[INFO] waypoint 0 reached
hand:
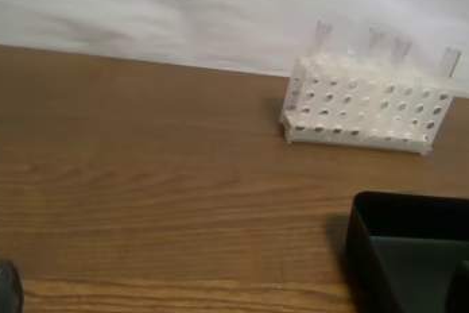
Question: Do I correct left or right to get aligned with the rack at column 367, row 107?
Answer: right

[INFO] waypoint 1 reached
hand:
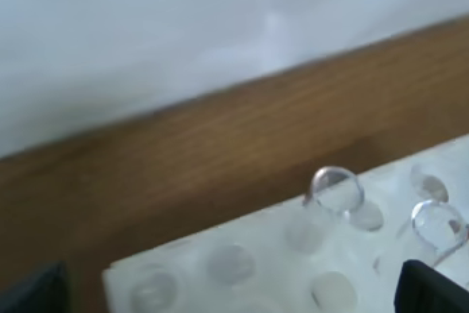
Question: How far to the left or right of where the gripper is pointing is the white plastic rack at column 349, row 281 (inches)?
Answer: 1.6in right

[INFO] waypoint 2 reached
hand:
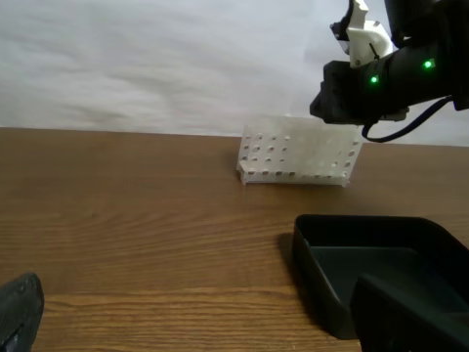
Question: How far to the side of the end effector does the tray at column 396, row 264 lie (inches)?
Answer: 8.8in right

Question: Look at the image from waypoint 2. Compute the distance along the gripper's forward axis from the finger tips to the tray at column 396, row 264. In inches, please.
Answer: 8.9in

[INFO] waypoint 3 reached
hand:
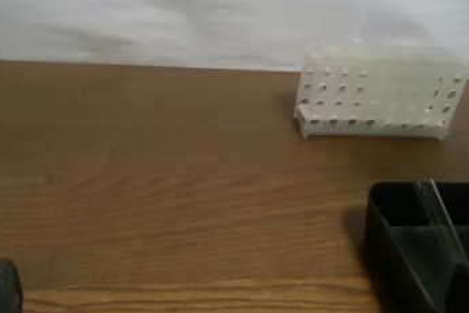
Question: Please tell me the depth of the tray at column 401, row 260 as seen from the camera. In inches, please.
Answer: 11.8in

